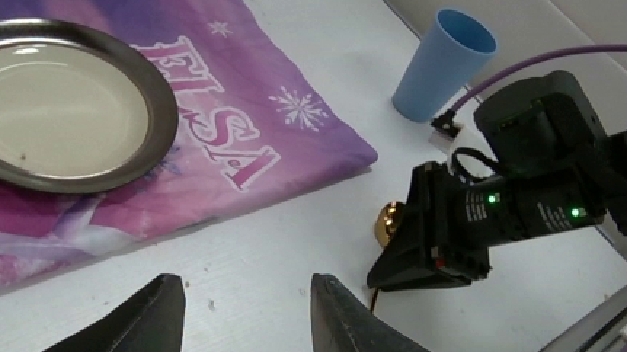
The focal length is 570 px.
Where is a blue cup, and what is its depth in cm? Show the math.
Pixel: (457, 45)
Edge pixels: (396, 106), (477, 21)
Size in pixels = √((477 - 396)² + (106 - 21)²) = 117 px
Real size ≈ 14.2 cm
Depth = focal length · real size / size in pixels = 570 · 14.2 / 117 = 69.2 cm
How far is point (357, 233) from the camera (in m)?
0.596
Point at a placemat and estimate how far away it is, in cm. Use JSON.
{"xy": [259, 140], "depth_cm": 61.4}
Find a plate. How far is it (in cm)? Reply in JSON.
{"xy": [53, 105], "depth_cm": 53.6}
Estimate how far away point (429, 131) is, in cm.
75.6
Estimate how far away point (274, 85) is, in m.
0.683
